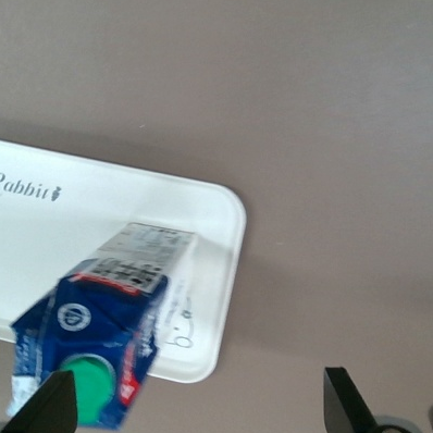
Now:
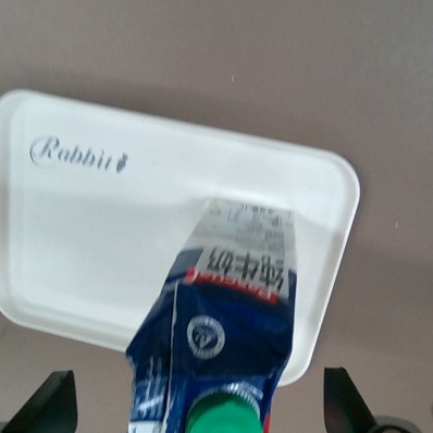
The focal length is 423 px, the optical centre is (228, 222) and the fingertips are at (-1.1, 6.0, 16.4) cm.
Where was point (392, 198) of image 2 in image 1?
[273, 222]
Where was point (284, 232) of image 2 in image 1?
[178, 248]
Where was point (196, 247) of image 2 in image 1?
[95, 258]
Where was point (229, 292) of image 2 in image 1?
[100, 286]
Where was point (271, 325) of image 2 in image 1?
[125, 310]
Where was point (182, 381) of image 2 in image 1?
[50, 346]
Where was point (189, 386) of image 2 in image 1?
[57, 350]
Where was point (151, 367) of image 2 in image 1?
[28, 335]
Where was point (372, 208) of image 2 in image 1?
[259, 230]
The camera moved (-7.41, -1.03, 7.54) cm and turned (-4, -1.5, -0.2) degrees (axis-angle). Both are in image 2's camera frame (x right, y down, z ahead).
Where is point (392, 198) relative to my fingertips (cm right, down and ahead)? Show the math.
In image 1: (273, 222)
Lens distortion: small
With the camera's turn undone = (273, 222) rotated by (4, 1.5, 0.2) degrees = (284, 193)
Shift in x = 284 - 392 = -108 px
Pixels from centre = 284 - 228 = 56 px
Depth = (focal length × move right - pixels from centre × move ahead) / shift = (423 × (-7.41) - 56 × 7.54) / (-108) = (-3134.43 - 422.24) / (-108) = -3556.67 / (-108) = 32.9 cm
Right of the camera = (x - centre x) × depth / focal length = (392 - 228) × 32.9 / 423 = 12.8 cm
Down from the camera = (y - centre y) × depth / focal length = (198 - 222) × 32.9 / 423 = -1.9 cm
Offset = (right, down, depth) - fingertips = (12.8, -1.9, 32.9) - (-1.1, 6.0, 16.4) = (13.9, -7.9, 16.5) cm
Between the fingers? no
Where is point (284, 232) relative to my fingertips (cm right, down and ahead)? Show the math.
In image 1: (178, 248)
Lens distortion: small
With the camera's turn undone = (178, 248) rotated by (4, 1.5, 0.2) degrees = (189, 218)
Shift in x = 189 - 284 = -95 px
Pixels from centre = 189 - 228 = -39 px
Depth = (focal length × move right - pixels from centre × move ahead) / shift = (423 × (-7.41) - (-39) × 7.54) / (-95) = (-3134.43 - (-294.06)) / (-95) = -2840.37 / (-95) = 29.9 cm
Right of the camera = (x - centre x) × depth / focal length = (284 - 228) × 29.9 / 423 = 4.0 cm
Down from the camera = (y - centre y) × depth / focal length = (232 - 222) × 29.9 / 423 = 0.7 cm
Offset = (right, down, depth) - fingertips = (4.0, 0.7, 29.9) - (-1.1, 6.0, 16.4) = (5.1, -5.3, 13.5) cm
Between the fingers? no
